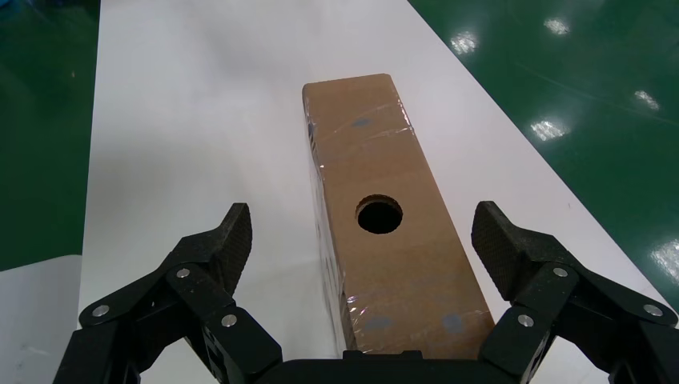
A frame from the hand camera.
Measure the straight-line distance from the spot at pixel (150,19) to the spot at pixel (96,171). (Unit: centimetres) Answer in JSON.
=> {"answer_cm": 35.7}
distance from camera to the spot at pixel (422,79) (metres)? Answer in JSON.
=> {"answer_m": 0.558}
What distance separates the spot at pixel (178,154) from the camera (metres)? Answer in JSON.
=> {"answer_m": 0.471}
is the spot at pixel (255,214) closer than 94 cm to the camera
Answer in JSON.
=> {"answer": true}
